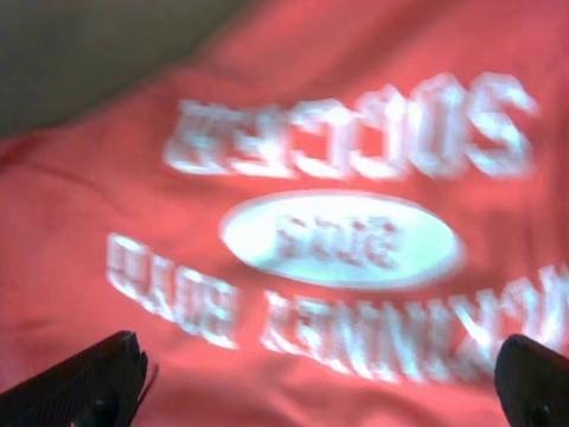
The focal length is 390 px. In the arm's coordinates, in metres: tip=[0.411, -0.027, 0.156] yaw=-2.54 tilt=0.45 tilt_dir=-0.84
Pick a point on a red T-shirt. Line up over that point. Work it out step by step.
Red T-shirt: at (334, 178)
Spot straight below the gripper: (334, 272)
Gap right in the image ≈ 0.000 m
Gap up in the image ≈ 0.058 m
Image right, in the arm's axes = (cos(yaw), sin(yaw)) = (cos(-2.54), sin(-2.54)) = (-0.824, -0.566)
Image up, in the arm's axes = (-sin(yaw), cos(yaw)) = (0.566, -0.824)
Move = gap right × image right + gap up × image up = 0.000 × (-0.824, -0.566) + 0.058 × (0.566, -0.824) = (0.033, -0.048) m
Target = tip + move = (0.411, -0.027) + (0.033, -0.048) = (0.444, -0.075) m
Distance to move = √(0.033² + (-0.048)²) = 0.058 m
Already lined up (within 0.02 m)? 0.058 ≥ 0.02, so no
